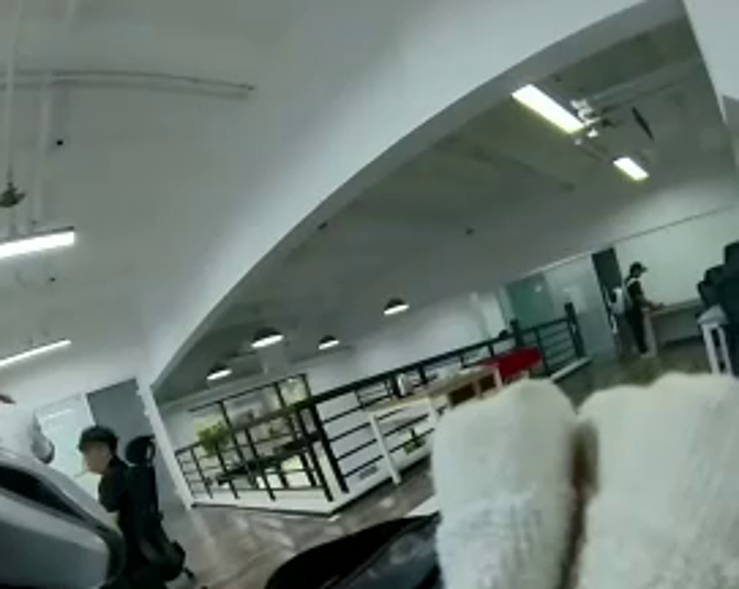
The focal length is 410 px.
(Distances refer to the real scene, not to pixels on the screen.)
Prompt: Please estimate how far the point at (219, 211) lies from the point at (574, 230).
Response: 13.7 ft

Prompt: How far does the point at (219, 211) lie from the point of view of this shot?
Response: 13.4 ft

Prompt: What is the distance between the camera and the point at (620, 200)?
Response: 16.6 ft

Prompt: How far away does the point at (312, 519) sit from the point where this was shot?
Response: 11.3 ft

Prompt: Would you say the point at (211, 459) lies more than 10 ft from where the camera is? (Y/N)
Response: Y

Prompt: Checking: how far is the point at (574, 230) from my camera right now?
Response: 17.1 ft

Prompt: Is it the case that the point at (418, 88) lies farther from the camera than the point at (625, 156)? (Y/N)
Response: N

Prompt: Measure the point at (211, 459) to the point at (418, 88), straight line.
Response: 17.9 ft

